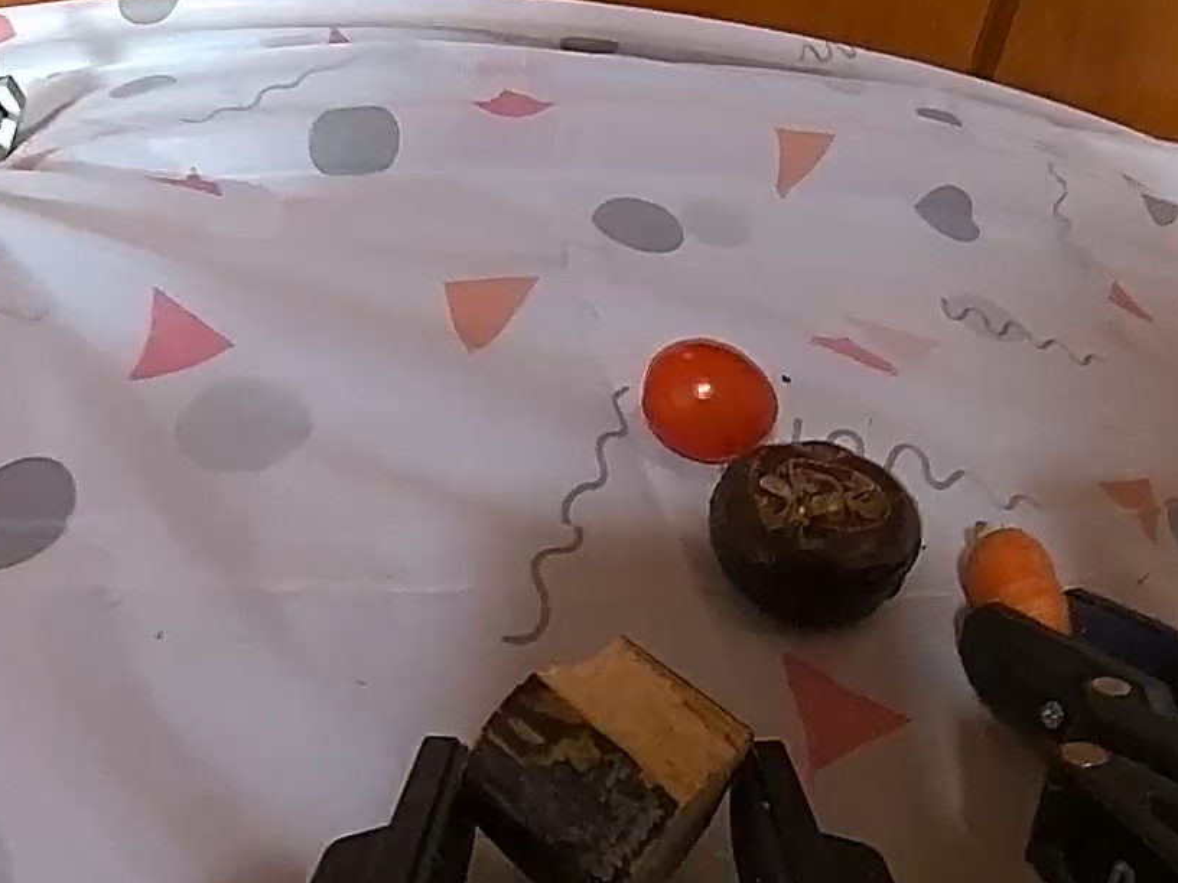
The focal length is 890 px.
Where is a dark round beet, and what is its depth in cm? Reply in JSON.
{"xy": [810, 528], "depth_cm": 16.0}
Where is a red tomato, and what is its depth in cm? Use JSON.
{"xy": [706, 398], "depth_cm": 19.3}
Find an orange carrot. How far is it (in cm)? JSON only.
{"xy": [1004, 567], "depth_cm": 17.3}
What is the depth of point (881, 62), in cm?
42.1
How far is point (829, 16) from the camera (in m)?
0.423
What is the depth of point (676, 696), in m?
0.108
